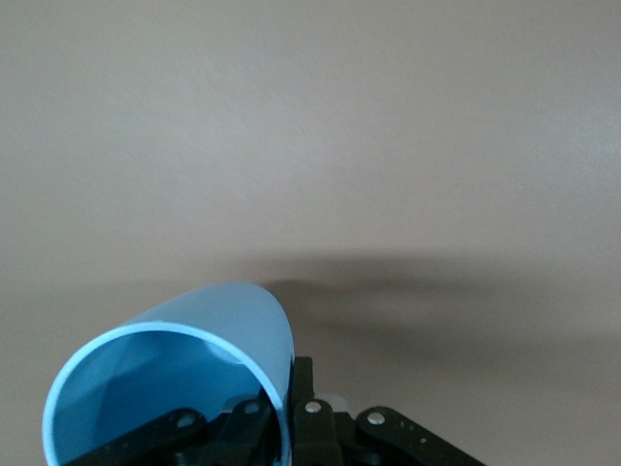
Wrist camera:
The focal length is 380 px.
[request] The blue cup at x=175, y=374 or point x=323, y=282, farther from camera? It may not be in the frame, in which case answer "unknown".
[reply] point x=323, y=282
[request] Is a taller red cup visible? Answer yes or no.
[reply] no
